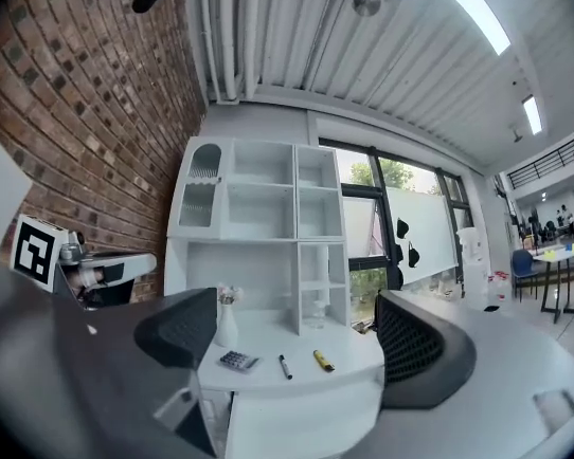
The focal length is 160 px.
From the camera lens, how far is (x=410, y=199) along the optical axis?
6.190ft

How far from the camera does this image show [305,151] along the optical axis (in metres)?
1.001

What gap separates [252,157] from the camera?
1.074 metres

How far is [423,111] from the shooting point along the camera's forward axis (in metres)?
1.347

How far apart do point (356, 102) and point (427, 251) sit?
2.203m

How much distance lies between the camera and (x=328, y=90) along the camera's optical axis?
1321mm

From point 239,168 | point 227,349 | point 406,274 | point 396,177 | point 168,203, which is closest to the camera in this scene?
point 227,349

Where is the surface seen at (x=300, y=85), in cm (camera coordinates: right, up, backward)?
(12.5, 154.3, -131.6)

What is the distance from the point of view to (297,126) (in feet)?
4.602

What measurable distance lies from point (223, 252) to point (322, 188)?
2.534 ft

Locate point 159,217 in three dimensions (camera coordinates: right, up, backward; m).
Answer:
(-0.766, 0.058, -0.822)

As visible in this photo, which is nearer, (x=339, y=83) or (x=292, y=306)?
(x=292, y=306)

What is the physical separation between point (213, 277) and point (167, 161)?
813 mm

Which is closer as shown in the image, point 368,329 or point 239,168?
point 239,168

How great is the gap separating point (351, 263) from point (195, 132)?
188.6 centimetres

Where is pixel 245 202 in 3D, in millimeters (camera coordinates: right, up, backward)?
(-292, 185, -1084)

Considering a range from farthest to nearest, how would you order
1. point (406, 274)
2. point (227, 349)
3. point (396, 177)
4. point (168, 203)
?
point (396, 177), point (406, 274), point (168, 203), point (227, 349)

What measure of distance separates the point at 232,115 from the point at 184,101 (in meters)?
0.565

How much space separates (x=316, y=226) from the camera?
114.1 centimetres

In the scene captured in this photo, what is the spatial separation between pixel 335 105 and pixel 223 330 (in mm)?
2101

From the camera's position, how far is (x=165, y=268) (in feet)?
2.388

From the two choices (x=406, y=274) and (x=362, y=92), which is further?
(x=406, y=274)

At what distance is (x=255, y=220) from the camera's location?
1.080 meters
